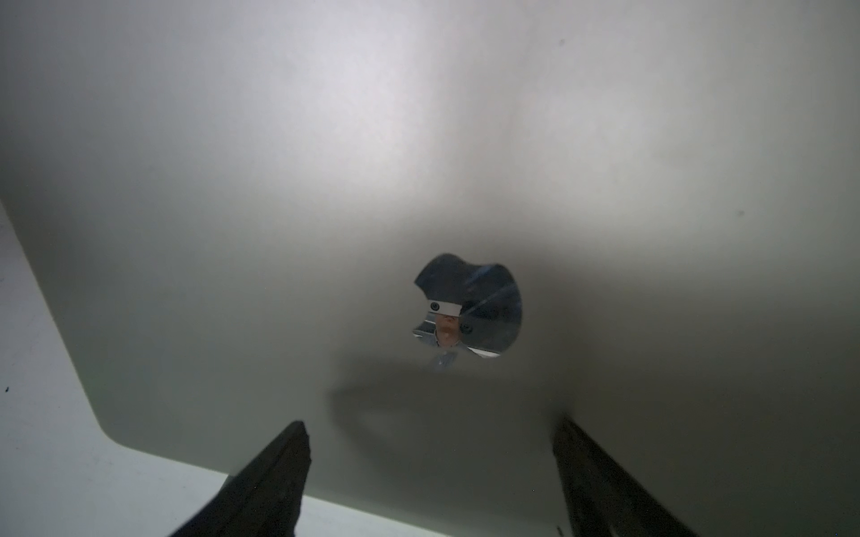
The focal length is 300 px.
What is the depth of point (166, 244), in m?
0.092
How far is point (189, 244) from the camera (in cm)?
9.1
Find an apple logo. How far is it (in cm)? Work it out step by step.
Pixel: (473, 319)
Endpoints: (426, 310), (521, 314)
Apparent size = √((521 - 426)² + (314 - 310)²) = 95 px
True size ≈ 2.7 cm
Depth = focal length × true size / apparent size = 300 × 2.7 / 95 = 8.5 cm
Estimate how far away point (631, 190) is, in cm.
6.9
